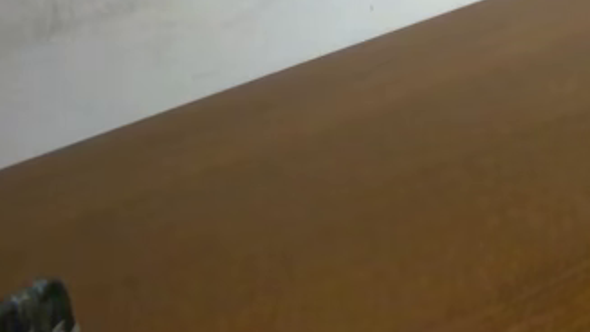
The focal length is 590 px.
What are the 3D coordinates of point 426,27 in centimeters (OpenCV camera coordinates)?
(14.0, -14.6, 60.1)

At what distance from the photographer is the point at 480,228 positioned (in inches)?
13.61

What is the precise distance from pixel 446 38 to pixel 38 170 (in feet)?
1.398

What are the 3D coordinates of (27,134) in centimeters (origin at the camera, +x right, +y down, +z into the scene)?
(-26.9, -3.4, 63.1)

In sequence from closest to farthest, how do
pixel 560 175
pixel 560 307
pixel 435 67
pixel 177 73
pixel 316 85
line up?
pixel 560 307, pixel 560 175, pixel 435 67, pixel 316 85, pixel 177 73

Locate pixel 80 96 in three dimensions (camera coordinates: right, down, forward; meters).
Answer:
(-0.214, -0.072, 0.616)

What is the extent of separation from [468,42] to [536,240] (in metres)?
0.275

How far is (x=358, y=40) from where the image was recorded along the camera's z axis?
24.41 inches

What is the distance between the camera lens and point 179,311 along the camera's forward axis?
1.249 feet

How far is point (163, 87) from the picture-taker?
62.1 cm

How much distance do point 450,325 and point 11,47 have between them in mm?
489

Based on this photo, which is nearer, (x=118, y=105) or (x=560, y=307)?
(x=560, y=307)

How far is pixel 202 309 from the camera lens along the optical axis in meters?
0.374

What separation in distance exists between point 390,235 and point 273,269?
77mm

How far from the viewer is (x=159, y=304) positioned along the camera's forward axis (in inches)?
15.41

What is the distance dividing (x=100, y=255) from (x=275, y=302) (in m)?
0.168

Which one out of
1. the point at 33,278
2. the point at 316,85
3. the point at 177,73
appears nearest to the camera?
the point at 33,278

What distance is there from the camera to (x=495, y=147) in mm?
403

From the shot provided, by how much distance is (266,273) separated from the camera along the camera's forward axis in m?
0.380

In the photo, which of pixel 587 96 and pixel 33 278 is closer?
pixel 587 96

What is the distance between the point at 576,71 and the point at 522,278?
0.219 m

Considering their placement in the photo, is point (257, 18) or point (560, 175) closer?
point (560, 175)

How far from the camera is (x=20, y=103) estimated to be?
2.013ft
